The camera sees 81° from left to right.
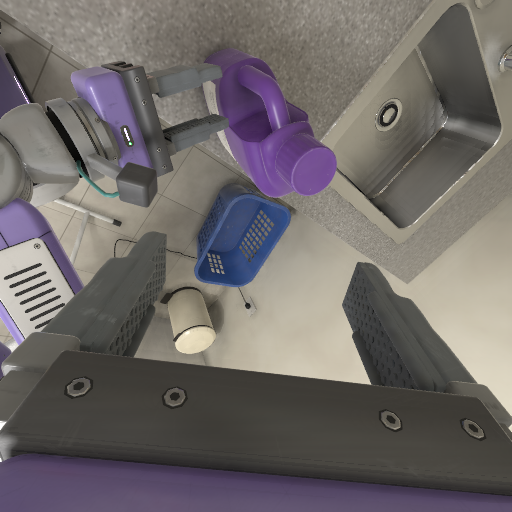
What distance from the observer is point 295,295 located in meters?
1.68

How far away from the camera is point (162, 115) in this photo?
0.49m

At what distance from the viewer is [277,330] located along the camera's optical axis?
5.559 ft

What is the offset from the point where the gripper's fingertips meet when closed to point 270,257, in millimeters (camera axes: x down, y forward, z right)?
(2, 1776, 92)

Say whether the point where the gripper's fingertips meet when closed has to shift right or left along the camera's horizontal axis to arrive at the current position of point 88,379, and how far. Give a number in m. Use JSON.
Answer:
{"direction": "left", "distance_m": 0.034}

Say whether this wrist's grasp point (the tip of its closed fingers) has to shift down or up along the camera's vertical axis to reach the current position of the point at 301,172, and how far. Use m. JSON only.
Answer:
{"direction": "up", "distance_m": 0.096}

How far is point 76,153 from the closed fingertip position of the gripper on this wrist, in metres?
0.20

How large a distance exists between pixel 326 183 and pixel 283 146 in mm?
63

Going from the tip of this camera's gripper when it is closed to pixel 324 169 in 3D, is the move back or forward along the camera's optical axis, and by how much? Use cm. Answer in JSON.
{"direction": "forward", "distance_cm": 17.0}

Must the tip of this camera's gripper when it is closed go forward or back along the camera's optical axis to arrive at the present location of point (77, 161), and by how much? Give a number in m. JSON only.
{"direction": "forward", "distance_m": 0.090}

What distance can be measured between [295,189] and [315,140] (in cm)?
5.5

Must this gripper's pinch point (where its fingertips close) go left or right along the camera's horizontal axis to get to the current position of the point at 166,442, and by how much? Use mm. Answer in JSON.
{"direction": "left", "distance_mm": 17}

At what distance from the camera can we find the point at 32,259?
8.80 inches

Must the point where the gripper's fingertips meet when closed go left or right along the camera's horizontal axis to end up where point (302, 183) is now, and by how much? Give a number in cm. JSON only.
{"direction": "right", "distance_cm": 4.9}

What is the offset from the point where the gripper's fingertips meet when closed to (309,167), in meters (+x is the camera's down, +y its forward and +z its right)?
(-0.102, 0.161, 0.055)

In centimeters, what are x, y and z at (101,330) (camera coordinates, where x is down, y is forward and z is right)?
(2.1, 8.3, -4.3)

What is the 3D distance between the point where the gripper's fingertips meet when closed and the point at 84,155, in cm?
18.9

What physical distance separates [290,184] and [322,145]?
0.05 m

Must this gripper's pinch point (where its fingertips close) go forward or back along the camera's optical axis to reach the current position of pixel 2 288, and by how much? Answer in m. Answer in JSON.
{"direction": "forward", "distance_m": 0.061}

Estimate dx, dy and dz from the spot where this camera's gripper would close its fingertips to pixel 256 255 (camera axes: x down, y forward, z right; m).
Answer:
(-0.011, 1.628, 0.001)
